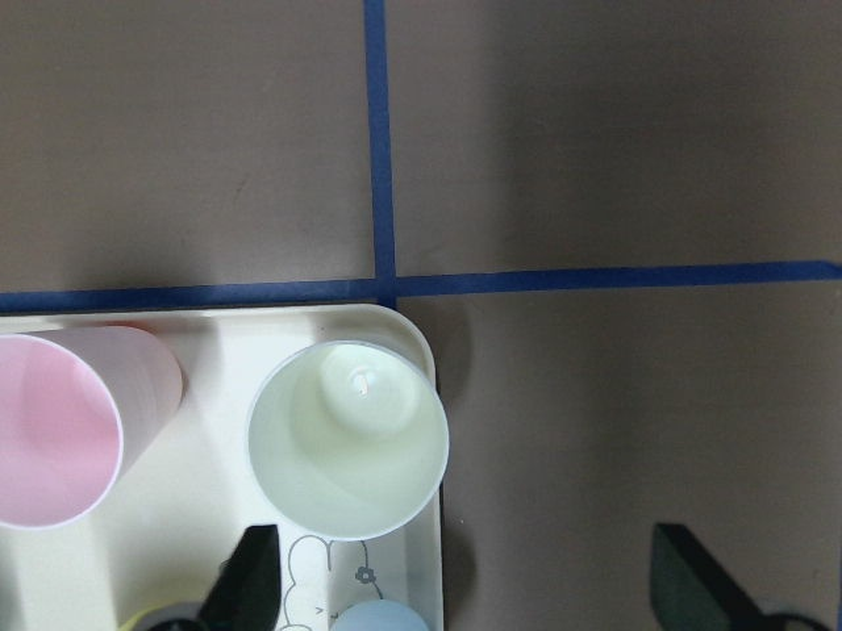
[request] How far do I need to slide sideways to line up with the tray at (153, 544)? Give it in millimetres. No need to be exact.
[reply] 156 mm left
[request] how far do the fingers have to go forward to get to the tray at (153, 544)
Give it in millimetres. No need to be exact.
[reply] about 152 mm
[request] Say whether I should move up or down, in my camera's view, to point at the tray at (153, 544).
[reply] down
